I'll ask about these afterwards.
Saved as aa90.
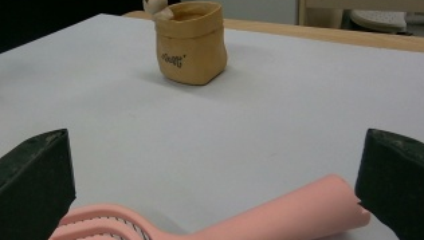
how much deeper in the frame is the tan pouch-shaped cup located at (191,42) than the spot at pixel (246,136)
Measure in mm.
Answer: Roughly 53 millimetres.
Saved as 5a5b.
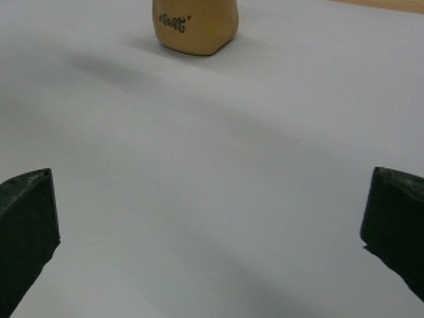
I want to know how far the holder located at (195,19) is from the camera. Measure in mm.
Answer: Depth: 272 millimetres.
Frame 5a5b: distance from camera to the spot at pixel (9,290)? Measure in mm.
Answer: Roughly 66 millimetres from the viewpoint.
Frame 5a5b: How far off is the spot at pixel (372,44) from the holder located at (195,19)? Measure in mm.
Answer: The distance is about 156 millimetres.
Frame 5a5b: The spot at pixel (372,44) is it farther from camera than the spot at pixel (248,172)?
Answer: yes
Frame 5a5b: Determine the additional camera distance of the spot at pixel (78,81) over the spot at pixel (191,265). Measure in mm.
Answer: My estimate is 134 millimetres.
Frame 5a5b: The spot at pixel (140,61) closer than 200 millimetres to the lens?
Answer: no
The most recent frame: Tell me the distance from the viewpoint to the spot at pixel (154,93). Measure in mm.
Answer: Roughly 264 millimetres from the viewpoint.
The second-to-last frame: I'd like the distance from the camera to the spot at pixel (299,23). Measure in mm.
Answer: It's 1415 millimetres away.
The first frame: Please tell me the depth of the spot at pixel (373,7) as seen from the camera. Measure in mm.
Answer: Its depth is about 1283 millimetres.
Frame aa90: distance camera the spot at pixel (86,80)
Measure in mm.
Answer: It's roughly 391 millimetres from the lens.
